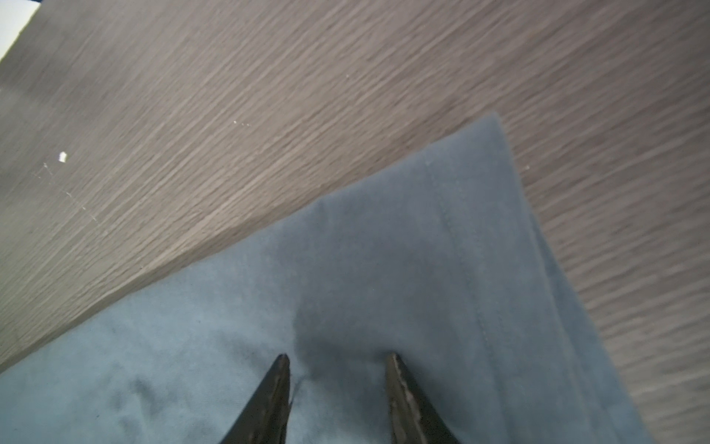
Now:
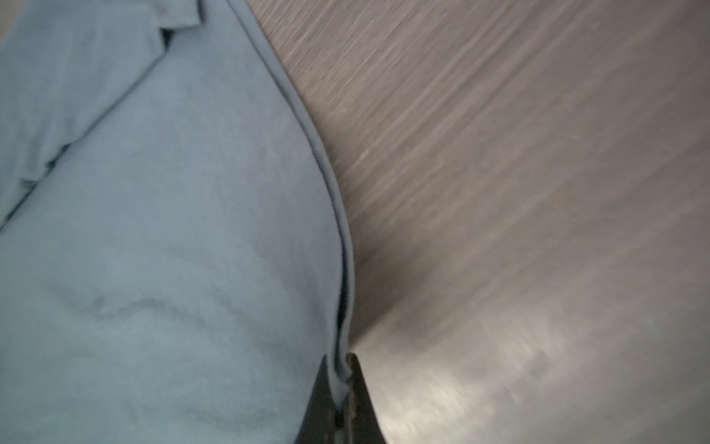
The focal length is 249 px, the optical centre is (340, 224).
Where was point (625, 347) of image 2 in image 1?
out of view
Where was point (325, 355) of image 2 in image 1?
moved
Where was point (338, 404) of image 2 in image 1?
on the gripper
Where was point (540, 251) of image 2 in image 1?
out of view
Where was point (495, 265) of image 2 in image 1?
out of view
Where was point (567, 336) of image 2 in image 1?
out of view
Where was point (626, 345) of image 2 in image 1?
out of view
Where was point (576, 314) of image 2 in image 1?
out of view
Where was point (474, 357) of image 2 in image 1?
out of view
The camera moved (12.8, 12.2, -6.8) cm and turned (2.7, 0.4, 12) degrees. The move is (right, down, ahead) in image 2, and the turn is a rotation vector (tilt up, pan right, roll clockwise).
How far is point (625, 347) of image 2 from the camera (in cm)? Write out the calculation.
Match in image 1: out of view, so can't triangulate
Depth ≈ 9.6 cm
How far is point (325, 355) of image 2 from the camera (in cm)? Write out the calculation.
Match in image 1: it moved, so can't triangulate
Depth ≈ 9.0 cm
